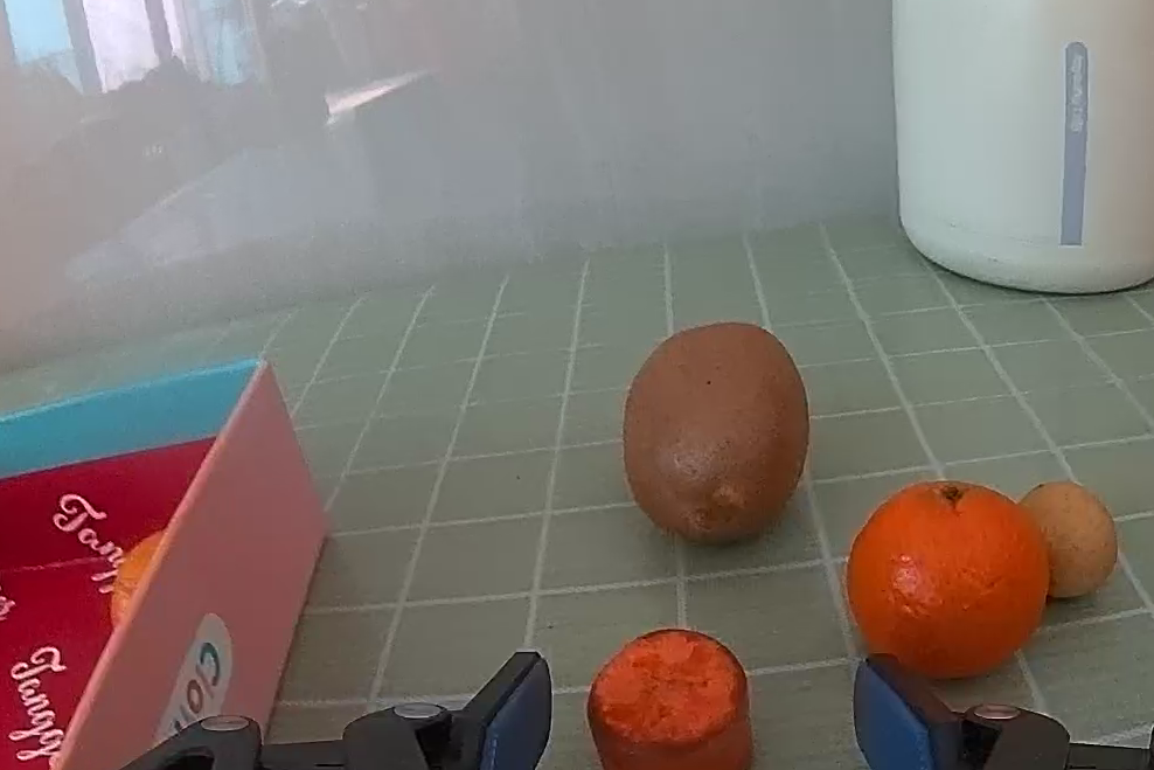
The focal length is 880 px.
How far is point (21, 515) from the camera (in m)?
0.221
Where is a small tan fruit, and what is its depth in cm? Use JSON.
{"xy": [1072, 539], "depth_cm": 17.4}
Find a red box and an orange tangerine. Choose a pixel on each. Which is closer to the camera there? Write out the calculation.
Red box: pixel (4, 661), depth ≈ 19.3 cm
Orange tangerine: pixel (946, 580), depth ≈ 15.5 cm
Comparison: 15.5 < 19.3
Answer: orange tangerine
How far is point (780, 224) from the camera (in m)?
0.422
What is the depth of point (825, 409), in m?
0.265
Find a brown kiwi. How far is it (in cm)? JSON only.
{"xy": [716, 448], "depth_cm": 19.5}
